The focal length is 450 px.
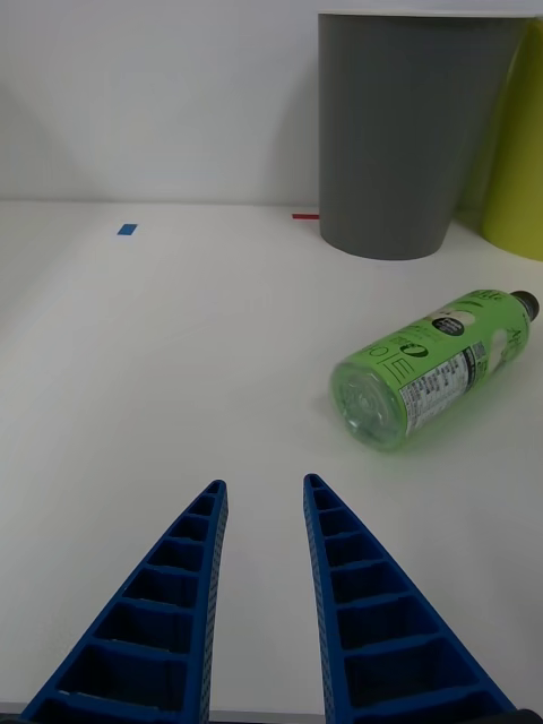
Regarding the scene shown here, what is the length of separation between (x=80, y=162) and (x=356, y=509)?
0.608 meters

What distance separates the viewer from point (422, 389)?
26.5 cm

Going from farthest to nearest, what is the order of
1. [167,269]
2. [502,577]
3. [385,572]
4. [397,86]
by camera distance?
[167,269]
[397,86]
[502,577]
[385,572]

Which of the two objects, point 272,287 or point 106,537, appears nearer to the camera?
point 106,537

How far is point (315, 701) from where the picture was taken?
18.8 cm

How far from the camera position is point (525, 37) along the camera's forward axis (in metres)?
0.444

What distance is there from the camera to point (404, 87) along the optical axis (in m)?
0.401

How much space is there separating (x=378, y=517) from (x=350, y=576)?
0.563 ft

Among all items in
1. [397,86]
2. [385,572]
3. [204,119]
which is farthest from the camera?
[204,119]

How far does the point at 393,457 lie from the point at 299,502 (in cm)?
7.1

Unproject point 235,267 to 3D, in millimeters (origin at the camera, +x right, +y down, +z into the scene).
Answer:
(-38, -109, 500)

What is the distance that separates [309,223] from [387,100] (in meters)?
0.207

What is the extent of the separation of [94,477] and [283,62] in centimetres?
53.2

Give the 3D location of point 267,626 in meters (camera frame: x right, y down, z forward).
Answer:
(-0.001, 0.125, 0.211)

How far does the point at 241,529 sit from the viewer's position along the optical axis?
250mm

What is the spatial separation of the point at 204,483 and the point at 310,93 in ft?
1.695

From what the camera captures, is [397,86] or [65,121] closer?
[397,86]

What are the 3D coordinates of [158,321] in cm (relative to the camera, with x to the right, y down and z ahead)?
(-10.4, -3.9, 41.5)

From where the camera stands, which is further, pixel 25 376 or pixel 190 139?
pixel 190 139

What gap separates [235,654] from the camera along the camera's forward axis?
202mm

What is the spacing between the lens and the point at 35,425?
312 mm

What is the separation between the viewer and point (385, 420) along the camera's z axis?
0.273 meters

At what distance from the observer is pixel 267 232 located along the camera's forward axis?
22.79 inches
